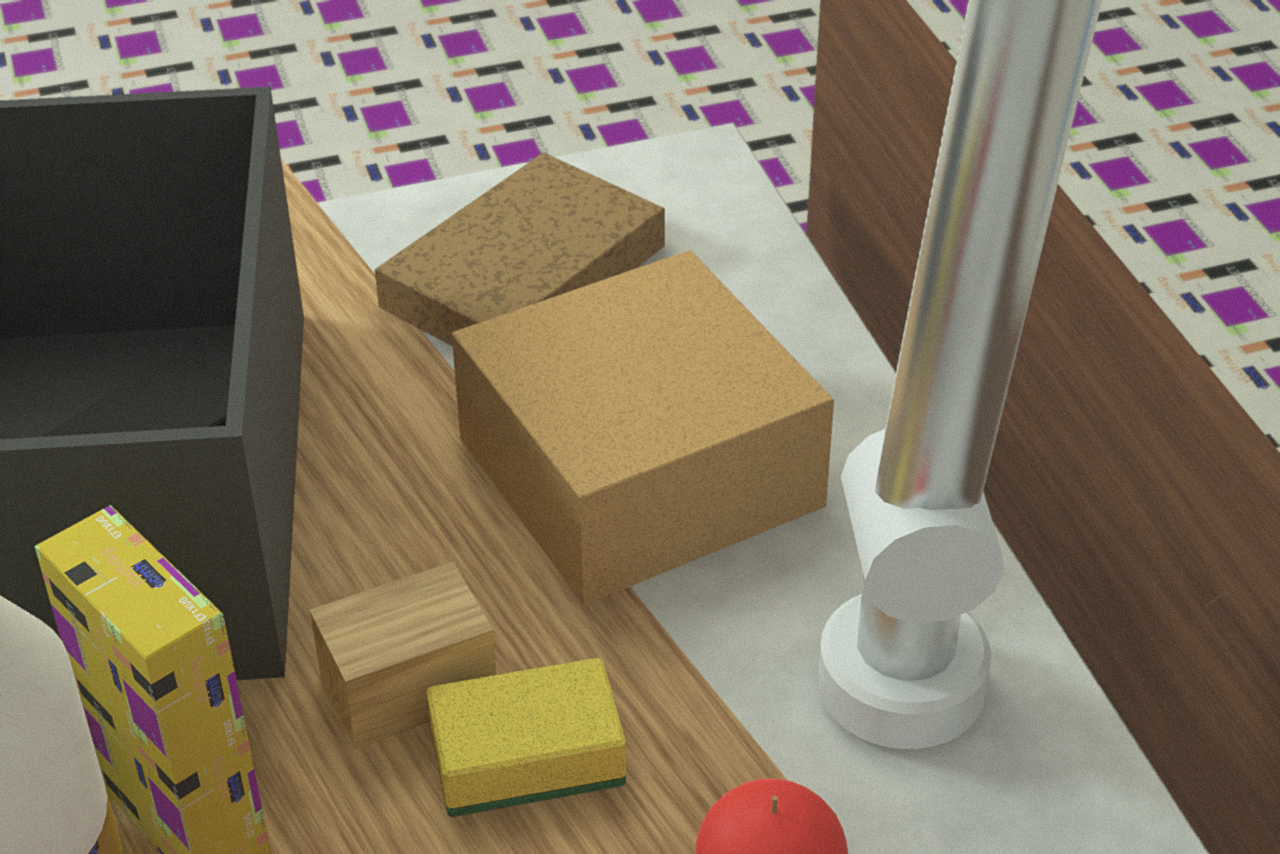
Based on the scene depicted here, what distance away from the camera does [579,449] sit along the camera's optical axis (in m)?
1.101

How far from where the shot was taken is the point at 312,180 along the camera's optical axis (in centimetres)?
286.6

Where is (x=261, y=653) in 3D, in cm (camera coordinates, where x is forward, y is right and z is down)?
(107.9, -19.5, 11.7)

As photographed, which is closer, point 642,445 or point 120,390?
point 642,445

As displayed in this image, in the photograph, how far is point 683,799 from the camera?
103.2 centimetres

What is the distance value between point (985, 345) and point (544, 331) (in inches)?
13.44

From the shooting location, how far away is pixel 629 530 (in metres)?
1.110

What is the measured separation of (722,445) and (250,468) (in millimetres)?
252

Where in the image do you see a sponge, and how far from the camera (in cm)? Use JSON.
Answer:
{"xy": [526, 737], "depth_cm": 101.7}

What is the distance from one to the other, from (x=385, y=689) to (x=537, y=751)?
0.086 metres

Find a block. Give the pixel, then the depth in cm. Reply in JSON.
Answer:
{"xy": [400, 650], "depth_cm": 103.7}

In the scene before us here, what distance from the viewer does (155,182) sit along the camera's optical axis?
122.9 cm

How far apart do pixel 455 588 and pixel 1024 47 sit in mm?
426

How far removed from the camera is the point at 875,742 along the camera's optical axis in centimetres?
105.2

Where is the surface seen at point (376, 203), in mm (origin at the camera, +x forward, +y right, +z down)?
(1405, -177, -150)

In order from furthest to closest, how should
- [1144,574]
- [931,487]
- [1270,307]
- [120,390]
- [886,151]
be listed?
[1270,307], [886,151], [120,390], [1144,574], [931,487]

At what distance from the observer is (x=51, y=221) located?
1.241 meters

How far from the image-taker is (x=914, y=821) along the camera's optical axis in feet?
3.351

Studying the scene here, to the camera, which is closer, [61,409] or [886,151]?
[61,409]
